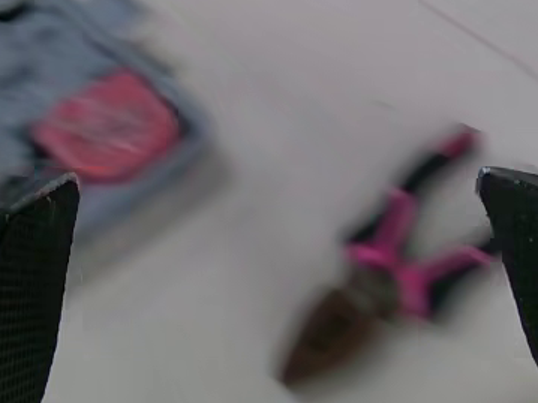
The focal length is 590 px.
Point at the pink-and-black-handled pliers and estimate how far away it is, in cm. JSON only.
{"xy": [387, 285], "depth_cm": 22.7}
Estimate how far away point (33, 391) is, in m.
0.077
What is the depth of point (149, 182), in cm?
25.7
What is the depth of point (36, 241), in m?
0.082
